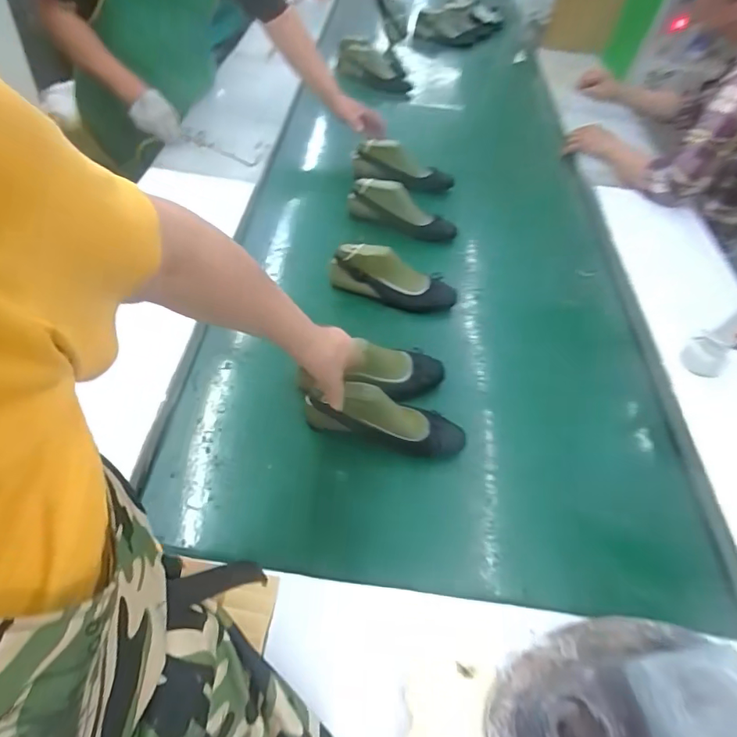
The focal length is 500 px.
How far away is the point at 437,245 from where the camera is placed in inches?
45.72

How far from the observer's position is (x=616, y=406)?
95.4 cm

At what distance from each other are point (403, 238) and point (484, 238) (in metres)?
0.210

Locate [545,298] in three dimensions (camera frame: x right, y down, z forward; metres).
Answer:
(0.397, -0.157, 1.158)

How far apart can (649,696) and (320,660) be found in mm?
323

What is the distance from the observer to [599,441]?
2.965ft

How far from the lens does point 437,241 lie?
1.174 m

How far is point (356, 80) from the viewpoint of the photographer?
1.718 metres

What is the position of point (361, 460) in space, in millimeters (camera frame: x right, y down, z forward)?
(-13, 148, 805)

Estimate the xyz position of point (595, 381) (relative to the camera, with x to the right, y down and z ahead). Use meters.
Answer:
(0.441, 0.024, 1.008)

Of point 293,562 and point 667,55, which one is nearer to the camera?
point 293,562

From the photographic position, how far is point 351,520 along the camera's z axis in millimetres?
731

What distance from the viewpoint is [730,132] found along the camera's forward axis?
1.296m

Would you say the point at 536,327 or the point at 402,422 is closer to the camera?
the point at 402,422

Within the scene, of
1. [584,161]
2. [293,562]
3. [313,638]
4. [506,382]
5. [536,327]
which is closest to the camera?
[313,638]

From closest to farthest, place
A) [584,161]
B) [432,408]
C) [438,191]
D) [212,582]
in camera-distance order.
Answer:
[212,582] < [432,408] < [438,191] < [584,161]

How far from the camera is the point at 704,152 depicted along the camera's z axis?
1317 millimetres

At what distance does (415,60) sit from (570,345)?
5.602ft

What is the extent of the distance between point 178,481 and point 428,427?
390 mm

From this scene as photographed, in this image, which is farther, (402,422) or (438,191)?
(438,191)

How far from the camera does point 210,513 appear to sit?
0.701 meters

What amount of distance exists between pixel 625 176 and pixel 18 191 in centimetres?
152.0

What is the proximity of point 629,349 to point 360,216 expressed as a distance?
0.654 meters
